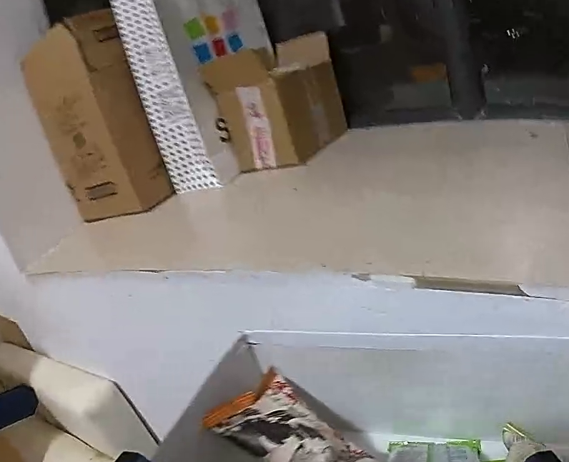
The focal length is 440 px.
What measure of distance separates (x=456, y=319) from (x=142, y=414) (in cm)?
70.9

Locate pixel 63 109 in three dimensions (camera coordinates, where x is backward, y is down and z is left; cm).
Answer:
(-74.2, -24.9, 41.6)

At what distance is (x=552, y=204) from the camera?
0.390 metres

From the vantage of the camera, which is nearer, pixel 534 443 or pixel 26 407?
pixel 26 407

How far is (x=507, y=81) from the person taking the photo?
714 millimetres

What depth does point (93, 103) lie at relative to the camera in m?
0.697

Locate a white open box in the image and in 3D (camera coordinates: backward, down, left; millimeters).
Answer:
(422, 347), at (-291, 80, -98)

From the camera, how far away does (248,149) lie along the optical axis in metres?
0.768

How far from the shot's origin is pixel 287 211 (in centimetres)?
55.7

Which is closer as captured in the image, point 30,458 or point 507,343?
point 507,343

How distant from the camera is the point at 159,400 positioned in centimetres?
71.7

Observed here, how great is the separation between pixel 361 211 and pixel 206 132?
36.4 centimetres

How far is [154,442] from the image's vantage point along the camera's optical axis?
0.848 metres

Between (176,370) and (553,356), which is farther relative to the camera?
(176,370)

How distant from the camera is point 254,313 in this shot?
45.8cm

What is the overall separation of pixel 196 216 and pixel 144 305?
0.160 metres

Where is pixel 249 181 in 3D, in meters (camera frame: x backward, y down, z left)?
(-0.741, -0.085, 0.059)

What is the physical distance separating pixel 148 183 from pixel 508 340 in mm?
670
